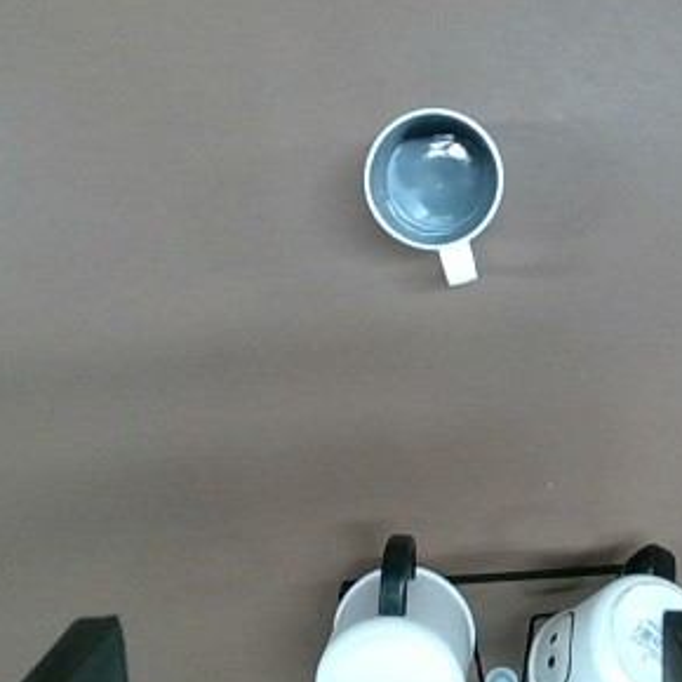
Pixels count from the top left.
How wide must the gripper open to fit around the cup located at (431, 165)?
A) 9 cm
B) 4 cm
A
